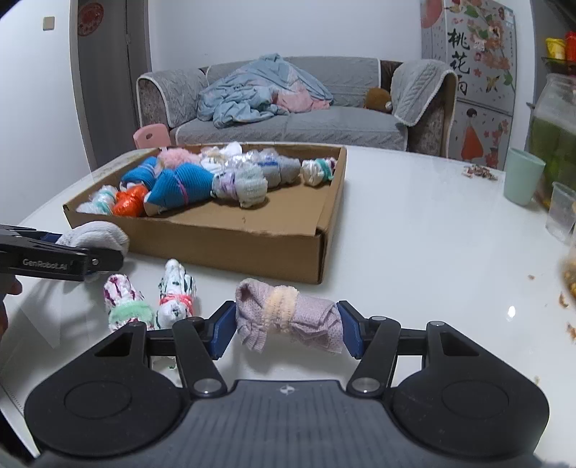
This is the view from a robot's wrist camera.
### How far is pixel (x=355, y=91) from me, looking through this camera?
Around 140.1 cm.

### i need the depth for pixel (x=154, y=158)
Around 36.2 cm.

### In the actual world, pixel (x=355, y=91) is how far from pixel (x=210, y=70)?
Around 100.3 cm.

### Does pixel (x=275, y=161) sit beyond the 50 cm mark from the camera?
Nope.

